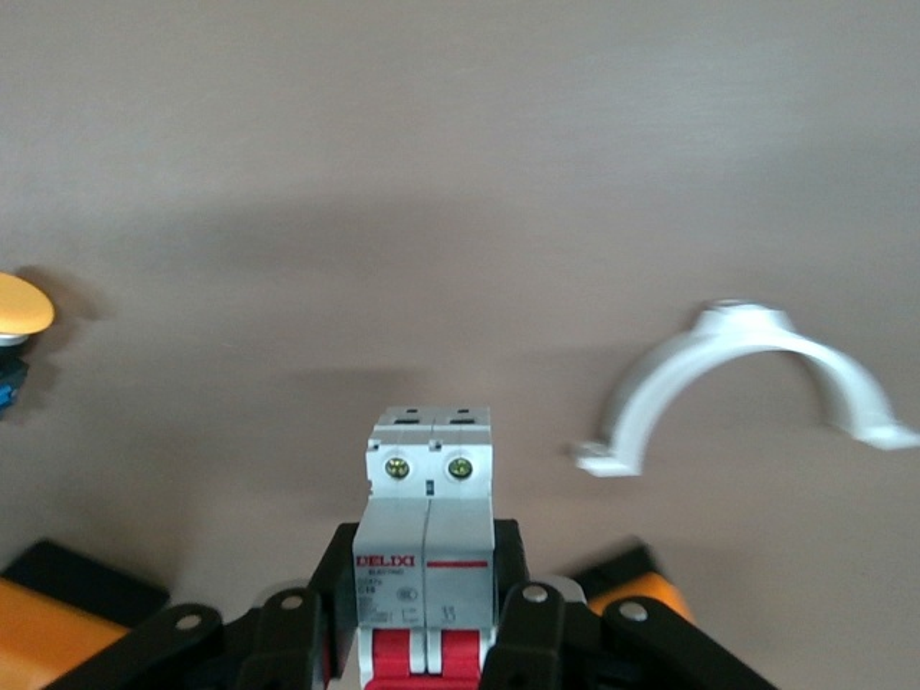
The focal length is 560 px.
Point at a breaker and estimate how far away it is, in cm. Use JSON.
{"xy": [423, 546], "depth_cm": 13.8}
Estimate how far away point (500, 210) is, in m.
0.249
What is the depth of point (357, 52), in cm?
23.1
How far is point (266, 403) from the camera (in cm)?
27.6
